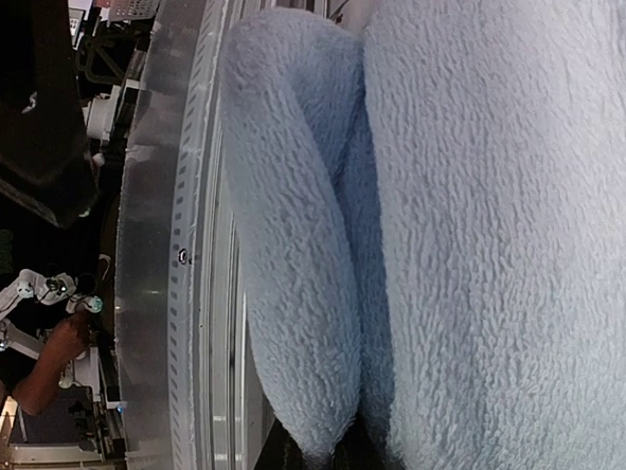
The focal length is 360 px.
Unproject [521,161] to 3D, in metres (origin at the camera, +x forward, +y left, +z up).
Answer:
(0.059, -0.039, 0.014)

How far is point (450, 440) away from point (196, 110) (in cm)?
24.1

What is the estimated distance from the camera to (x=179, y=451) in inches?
9.12

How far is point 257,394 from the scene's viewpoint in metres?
0.15

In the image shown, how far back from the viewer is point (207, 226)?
196 mm

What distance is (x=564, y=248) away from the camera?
0.05 meters

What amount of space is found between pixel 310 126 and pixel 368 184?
0.75 inches

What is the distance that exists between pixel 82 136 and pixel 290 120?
0.04 meters

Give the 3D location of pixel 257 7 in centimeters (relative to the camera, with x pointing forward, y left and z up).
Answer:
(17.5, 3.1, 12.8)

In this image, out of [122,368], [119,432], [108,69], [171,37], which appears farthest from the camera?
[108,69]

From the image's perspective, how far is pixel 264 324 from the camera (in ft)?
0.25

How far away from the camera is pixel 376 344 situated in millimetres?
80

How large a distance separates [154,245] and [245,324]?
0.19 meters

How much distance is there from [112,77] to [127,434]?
7.217ft

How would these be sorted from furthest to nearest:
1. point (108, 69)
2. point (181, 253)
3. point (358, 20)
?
point (108, 69) > point (181, 253) > point (358, 20)

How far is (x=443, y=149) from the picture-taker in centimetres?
6.8

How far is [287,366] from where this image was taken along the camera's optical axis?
7.4 cm

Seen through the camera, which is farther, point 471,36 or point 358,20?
point 358,20

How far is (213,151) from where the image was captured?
0.20m

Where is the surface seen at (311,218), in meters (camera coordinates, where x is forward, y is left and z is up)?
(0.073, 0.000, 0.003)

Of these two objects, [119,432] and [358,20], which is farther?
[119,432]

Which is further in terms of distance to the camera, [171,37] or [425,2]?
[171,37]

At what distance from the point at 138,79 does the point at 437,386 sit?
751 mm
